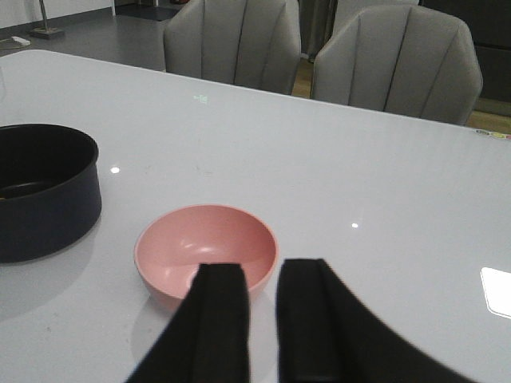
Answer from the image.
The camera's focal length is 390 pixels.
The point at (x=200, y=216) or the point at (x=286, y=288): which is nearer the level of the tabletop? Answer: The point at (x=200, y=216).
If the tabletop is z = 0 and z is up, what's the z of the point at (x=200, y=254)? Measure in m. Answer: 0.023m.
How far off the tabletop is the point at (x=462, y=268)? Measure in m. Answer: 0.000m.
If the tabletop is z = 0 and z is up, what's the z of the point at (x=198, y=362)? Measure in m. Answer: 0.246m.
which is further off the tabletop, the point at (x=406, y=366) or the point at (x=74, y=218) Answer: The point at (x=406, y=366).
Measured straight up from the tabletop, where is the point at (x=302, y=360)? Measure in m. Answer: 0.249m.
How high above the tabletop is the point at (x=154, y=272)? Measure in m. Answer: 0.036m.
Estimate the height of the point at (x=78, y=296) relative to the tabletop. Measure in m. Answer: 0.000m.
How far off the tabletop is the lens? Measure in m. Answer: 0.317m.
